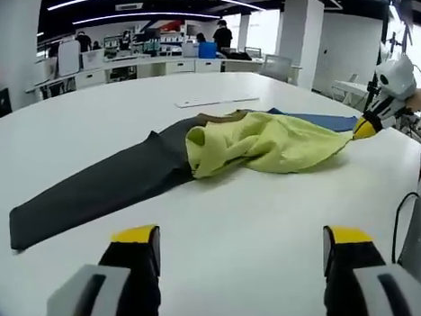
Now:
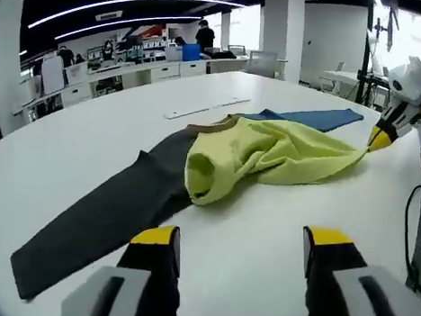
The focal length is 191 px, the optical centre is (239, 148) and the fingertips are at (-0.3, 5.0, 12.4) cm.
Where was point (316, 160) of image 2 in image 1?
[304, 150]
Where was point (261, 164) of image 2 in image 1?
[255, 149]
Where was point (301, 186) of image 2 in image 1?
[288, 175]
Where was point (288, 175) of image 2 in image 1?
[278, 163]
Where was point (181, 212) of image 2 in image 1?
[182, 185]
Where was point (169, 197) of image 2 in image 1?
[171, 171]
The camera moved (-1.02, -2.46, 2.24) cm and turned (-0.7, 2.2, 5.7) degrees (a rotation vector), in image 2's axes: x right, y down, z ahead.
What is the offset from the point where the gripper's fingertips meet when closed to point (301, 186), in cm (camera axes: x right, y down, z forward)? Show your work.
Same point in image 1: (288, 175)
Lens distortion: too large to triangulate
Depth by eye ≈ 26.1 cm
Right of the camera ≈ 9.1 cm
Down from the camera ≈ 5.5 cm
Offset = (right, down, depth) − fingertips = (9.1, 5.5, 26.1) − (-0.3, 5.0, 12.4) = (9.4, 0.5, 13.7) cm
Would the fingertips close on that exact spot? no
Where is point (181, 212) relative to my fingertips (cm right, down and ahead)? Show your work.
Same point in image 1: (182, 185)
Lens distortion: too large to triangulate
Depth by eye ≈ 21.4 cm
Right of the camera ≈ -7.0 cm
Down from the camera ≈ 7.8 cm
Offset = (right, down, depth) − fingertips = (-7.0, 7.8, 21.4) − (-0.3, 5.0, 12.4) = (-6.7, 2.8, 9.0) cm
Would the fingertips close on that exact spot? no
